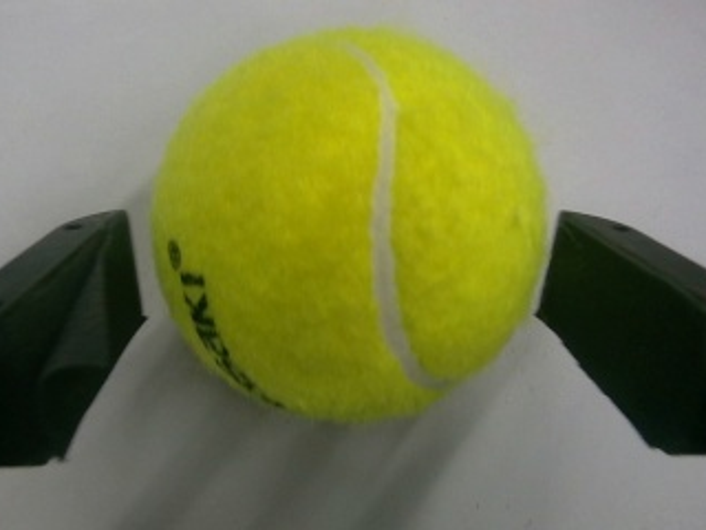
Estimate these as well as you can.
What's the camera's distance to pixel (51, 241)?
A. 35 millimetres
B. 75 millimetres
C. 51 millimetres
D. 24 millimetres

B

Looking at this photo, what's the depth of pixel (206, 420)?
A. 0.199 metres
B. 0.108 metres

B

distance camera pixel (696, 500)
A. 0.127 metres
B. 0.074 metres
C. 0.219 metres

A

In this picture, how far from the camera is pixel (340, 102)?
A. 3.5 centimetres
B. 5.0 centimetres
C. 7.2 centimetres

C

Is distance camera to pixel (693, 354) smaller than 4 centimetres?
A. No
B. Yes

A

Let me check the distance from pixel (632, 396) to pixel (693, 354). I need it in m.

0.014 metres.

